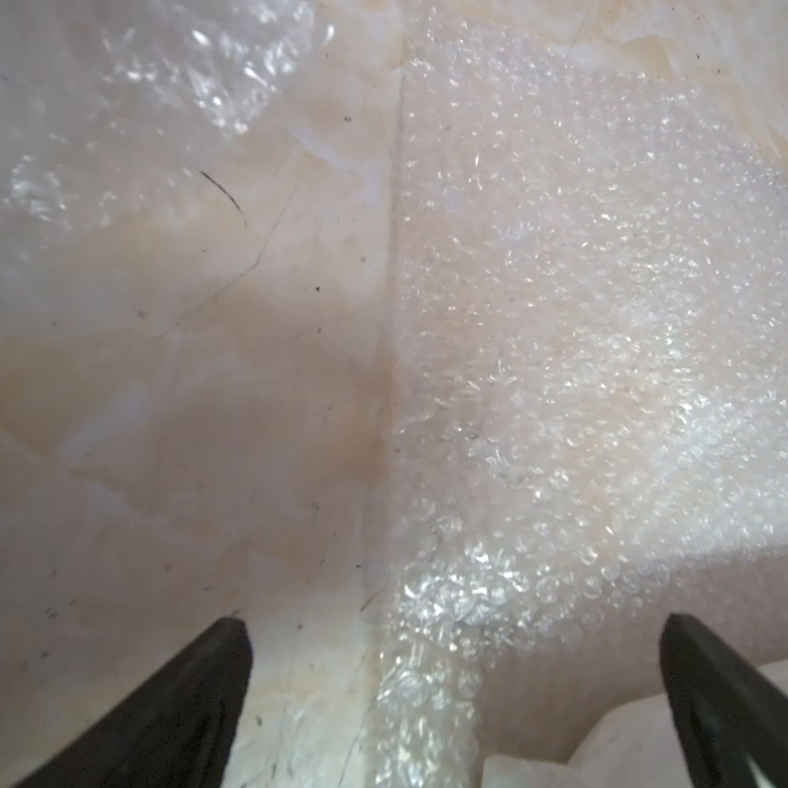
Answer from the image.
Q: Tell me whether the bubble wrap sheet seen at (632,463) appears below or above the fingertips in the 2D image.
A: above
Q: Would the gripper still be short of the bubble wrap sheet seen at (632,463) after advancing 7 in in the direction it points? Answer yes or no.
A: no
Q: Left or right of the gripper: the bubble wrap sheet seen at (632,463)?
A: right
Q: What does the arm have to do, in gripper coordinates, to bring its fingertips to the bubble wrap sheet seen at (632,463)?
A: right by 3.0 in, then down by 0.9 in, then forward by 3.6 in
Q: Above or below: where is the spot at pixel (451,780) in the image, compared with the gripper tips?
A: below
